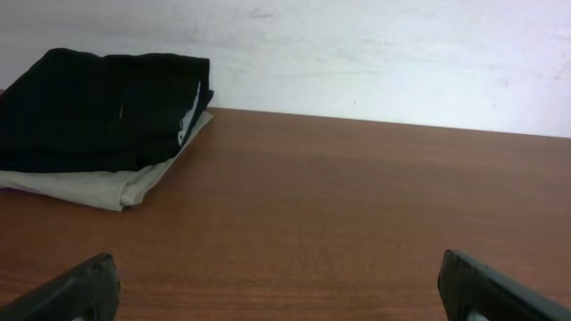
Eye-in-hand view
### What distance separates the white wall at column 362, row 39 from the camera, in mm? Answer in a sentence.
In camera coordinates, the white wall at column 362, row 39 has a depth of 567 mm.

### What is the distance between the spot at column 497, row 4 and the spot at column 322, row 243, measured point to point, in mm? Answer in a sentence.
Taking depth into account, the spot at column 497, row 4 and the spot at column 322, row 243 are 502 mm apart.

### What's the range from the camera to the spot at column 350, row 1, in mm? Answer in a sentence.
The distance between the camera and the spot at column 350, row 1 comes out to 536 mm.

